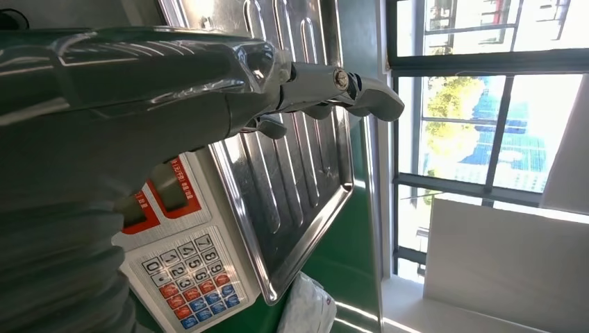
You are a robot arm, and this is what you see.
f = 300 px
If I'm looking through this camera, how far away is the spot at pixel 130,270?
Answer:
237 millimetres
